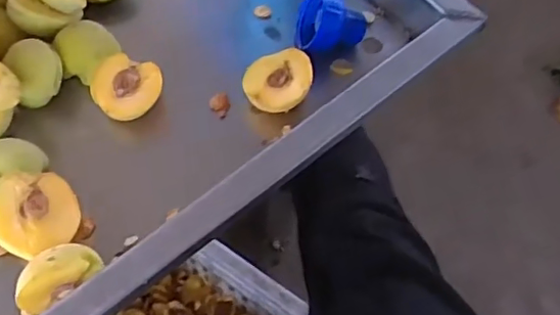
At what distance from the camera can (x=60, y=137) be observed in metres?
0.52

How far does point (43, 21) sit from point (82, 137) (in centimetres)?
10.6

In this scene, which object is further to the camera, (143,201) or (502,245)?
(502,245)

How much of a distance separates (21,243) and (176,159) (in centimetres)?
16.3

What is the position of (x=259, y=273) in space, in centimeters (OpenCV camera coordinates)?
(-2.1, 11.8, 60.3)

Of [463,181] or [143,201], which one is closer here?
[143,201]

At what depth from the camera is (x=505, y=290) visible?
2.977ft

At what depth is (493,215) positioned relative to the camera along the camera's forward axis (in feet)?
3.05

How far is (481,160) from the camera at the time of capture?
0.94 metres

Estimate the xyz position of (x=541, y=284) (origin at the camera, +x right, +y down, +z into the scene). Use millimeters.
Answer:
(390, 190, 886)

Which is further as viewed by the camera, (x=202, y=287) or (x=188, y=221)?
(x=202, y=287)

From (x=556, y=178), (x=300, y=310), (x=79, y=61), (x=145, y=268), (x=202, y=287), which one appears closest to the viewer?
(x=145, y=268)

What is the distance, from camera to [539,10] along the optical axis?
1.25m

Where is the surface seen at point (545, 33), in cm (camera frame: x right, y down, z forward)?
(55.1, -25.8, 123.3)

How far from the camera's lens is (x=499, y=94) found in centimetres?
119.0

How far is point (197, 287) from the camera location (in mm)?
680

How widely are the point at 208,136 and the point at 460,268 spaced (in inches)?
22.26

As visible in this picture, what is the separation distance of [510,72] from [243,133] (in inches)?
33.24

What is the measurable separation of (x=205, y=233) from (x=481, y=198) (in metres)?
0.63

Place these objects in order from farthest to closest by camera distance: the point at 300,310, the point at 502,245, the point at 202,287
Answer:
the point at 502,245 → the point at 202,287 → the point at 300,310

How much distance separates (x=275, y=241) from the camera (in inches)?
35.26

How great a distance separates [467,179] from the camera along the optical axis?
0.95m

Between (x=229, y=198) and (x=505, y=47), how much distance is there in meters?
1.00
